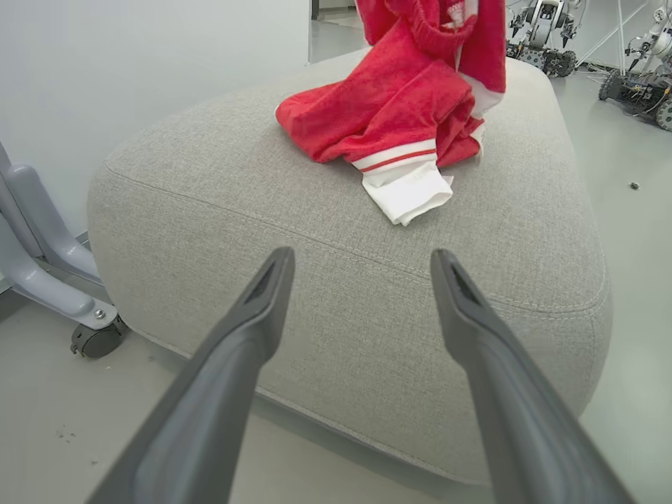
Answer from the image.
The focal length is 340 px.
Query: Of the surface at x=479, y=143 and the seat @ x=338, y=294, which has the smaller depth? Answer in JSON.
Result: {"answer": "seat @ x=338, y=294"}
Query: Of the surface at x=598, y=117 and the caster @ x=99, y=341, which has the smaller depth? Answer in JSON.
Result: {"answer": "caster @ x=99, y=341"}
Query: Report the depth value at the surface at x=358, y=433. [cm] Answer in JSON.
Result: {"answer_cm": 35.4}
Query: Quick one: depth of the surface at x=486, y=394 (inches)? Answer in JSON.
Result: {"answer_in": 2.7}
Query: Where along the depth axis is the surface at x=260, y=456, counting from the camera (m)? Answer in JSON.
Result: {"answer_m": 0.447}
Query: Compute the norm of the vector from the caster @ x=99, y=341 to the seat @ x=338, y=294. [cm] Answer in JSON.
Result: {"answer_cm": 44.5}
